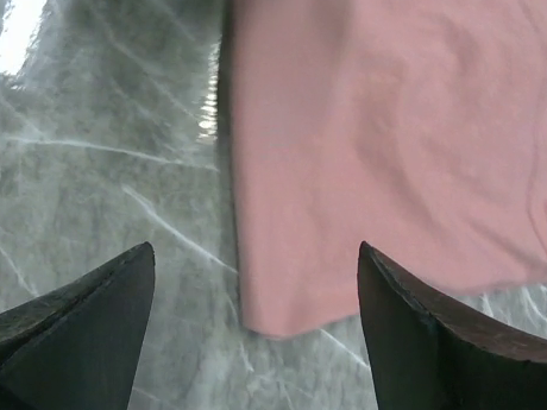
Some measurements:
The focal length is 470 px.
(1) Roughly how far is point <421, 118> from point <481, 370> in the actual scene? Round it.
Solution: About 21 cm
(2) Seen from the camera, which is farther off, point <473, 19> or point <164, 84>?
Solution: Point <473, 19>
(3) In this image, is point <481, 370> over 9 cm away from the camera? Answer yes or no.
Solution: No
